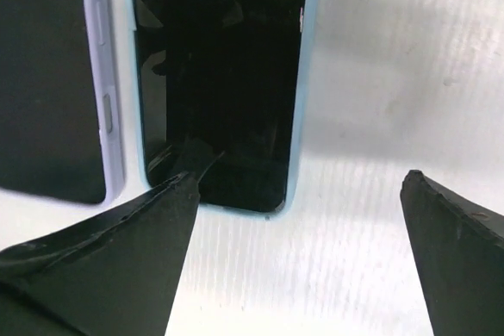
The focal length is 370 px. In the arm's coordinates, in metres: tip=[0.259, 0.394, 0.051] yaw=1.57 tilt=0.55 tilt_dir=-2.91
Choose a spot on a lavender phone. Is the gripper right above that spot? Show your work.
Lavender phone: pixel (21, 60)
Going straight down, the gripper lands at: (311, 149)
Gap right in the image ~ -0.128 m
Gap up in the image ~ 0.043 m
Image right, in the arm's axes = (cos(yaw), sin(yaw)) = (cos(1.57), sin(1.57)) = (0.001, 1.000)
Image up, in the arm's axes = (-sin(yaw), cos(yaw)) = (-1.000, 0.001)
Move = gap right * image right + gap up * image up = -0.128 * (0.001, 1.000) + 0.043 * (-1.000, 0.001) = (-0.043, -0.128) m
Target = tip + move = (0.259, 0.394) + (-0.043, -0.128) = (0.216, 0.266) m
Distance to move = sqrt((-0.043)**2 + (-0.128)**2) = 0.135 m
Lined up (within 0.02 m)? 0.135 >= 0.02, so no
